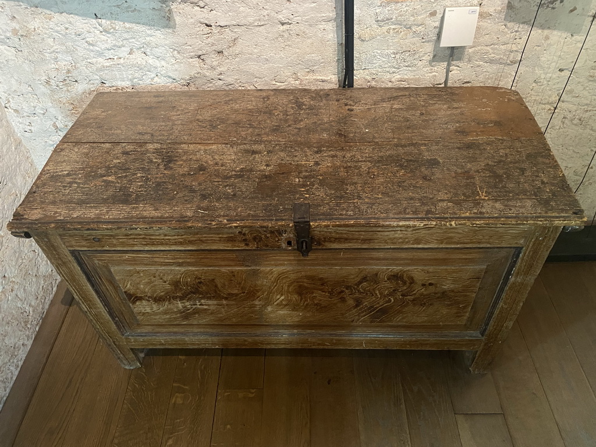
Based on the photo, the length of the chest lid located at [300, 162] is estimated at 1.21 m.
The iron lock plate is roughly 0.04 m across.
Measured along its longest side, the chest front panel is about 1.01 m.
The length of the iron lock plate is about 0.11 m.
